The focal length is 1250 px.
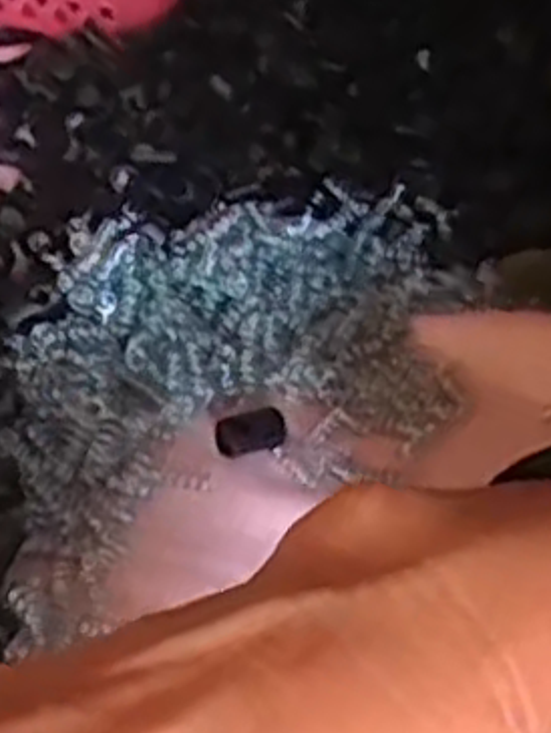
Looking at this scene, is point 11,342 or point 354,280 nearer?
point 11,342

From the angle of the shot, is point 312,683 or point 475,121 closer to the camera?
point 312,683

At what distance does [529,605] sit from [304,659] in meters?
0.039

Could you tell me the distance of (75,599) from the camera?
31.9 cm

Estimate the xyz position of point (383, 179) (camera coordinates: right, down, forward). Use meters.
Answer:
(0.041, -0.071, 0.478)

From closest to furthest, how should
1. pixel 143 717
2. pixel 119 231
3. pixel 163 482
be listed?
1. pixel 143 717
2. pixel 163 482
3. pixel 119 231

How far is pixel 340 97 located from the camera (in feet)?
1.691

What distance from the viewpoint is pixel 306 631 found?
0.604 ft

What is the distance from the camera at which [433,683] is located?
0.181 meters

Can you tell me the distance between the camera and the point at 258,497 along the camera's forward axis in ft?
1.186

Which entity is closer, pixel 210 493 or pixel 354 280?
pixel 210 493

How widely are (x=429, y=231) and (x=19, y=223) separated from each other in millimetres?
148

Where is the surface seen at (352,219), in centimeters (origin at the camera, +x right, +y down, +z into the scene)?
(2.8, -5.3, 45.2)

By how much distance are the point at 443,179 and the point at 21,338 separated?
19.1 centimetres

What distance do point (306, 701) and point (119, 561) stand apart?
0.166m

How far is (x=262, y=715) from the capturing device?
6.77 inches

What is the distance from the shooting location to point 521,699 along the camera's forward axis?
0.604 ft

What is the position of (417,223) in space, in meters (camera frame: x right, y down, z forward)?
(0.052, -0.052, 0.459)

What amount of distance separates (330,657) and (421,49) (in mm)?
436

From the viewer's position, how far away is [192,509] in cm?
35.5

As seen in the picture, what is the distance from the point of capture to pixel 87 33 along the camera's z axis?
0.541 metres

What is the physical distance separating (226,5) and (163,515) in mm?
299

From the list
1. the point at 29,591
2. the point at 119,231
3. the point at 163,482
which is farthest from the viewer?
the point at 119,231
